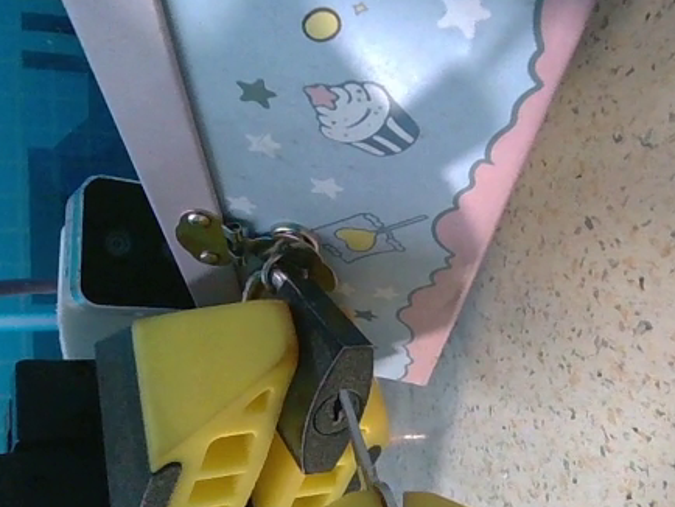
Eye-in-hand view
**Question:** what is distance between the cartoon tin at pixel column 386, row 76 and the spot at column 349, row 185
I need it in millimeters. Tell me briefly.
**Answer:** 26 mm

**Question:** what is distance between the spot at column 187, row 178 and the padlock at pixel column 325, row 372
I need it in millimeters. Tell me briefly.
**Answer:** 47 mm

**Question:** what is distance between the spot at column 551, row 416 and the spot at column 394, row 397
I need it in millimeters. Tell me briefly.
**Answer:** 181 mm

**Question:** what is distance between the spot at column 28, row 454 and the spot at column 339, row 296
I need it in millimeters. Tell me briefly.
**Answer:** 93 mm

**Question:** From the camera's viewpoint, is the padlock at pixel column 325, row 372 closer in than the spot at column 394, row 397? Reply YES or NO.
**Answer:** YES.

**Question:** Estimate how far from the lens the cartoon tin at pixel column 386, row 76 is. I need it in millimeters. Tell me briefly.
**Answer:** Depth: 100 mm.

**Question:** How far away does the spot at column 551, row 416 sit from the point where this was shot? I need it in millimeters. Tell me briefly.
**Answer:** About 201 mm.

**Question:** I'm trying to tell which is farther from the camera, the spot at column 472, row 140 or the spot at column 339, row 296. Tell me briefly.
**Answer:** The spot at column 339, row 296, I'd say.

